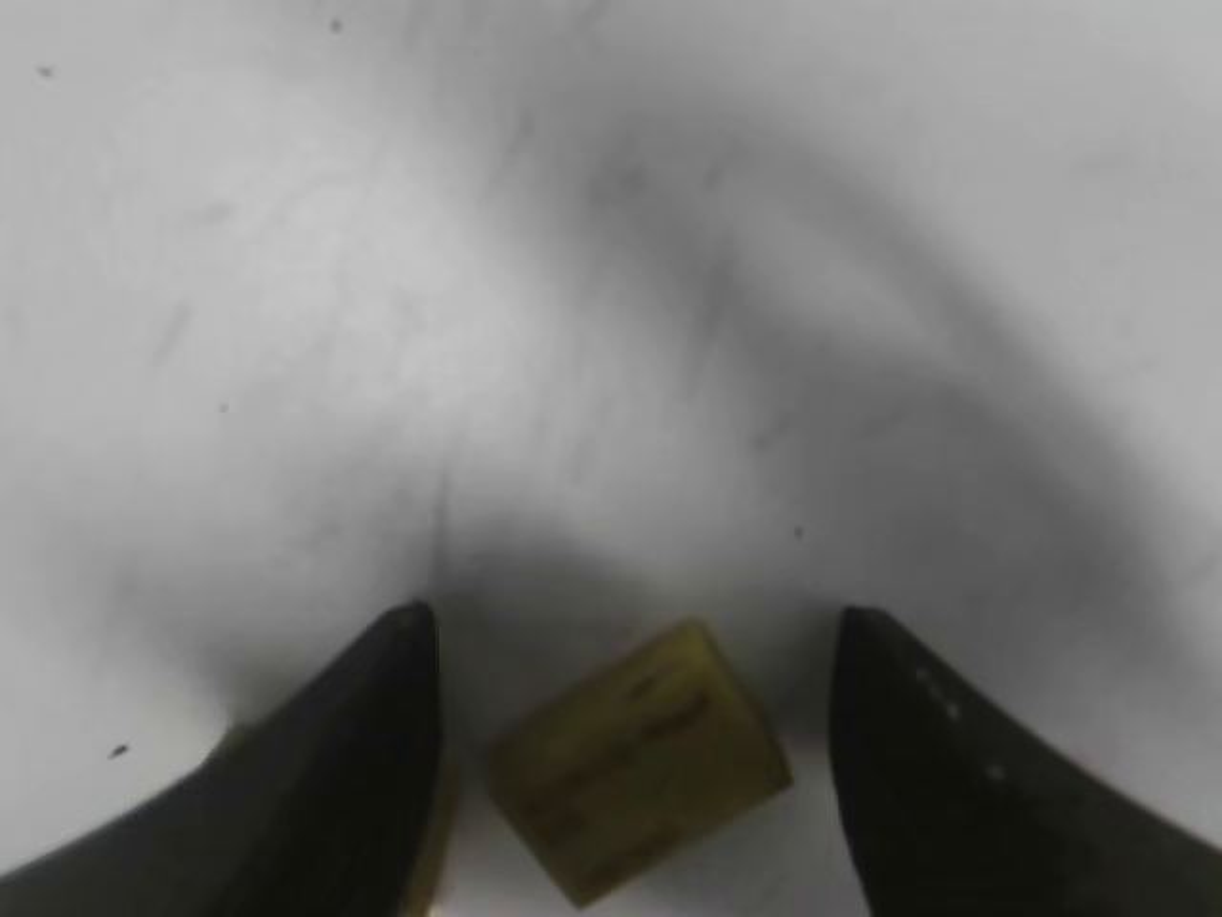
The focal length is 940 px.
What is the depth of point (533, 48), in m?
0.10
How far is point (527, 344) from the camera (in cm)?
11.3
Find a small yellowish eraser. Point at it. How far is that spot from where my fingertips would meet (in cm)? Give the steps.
Where the fingertips would meet: pixel (632, 703), depth ≈ 12.0 cm
Small yellowish eraser: pixel (638, 784), depth ≈ 11.6 cm
Forward = object depth - fingertip depth = 11.6 - 12.0 = -0.4 cm
Right of the fingertips ≈ 0.1 cm
Down from the fingertips ≈ 0.9 cm
Straight-line distance = √(forward² + right² + down²) = √((-0.4)² + 0.1² + 0.9²) = 1.0 cm
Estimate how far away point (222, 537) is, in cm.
11.7
